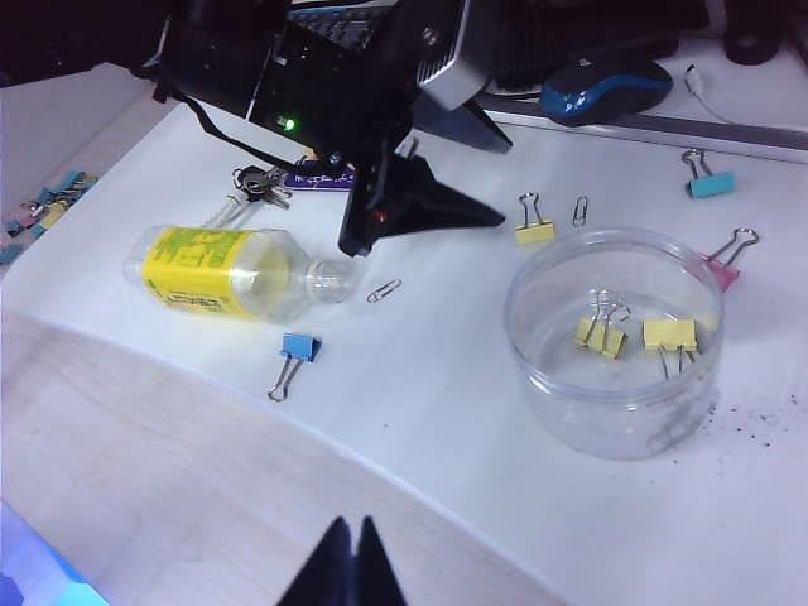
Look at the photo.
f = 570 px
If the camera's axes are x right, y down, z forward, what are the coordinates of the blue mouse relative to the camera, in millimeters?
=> (137, -151, 411)
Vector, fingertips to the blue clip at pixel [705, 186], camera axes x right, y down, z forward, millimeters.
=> (194, -110, 268)
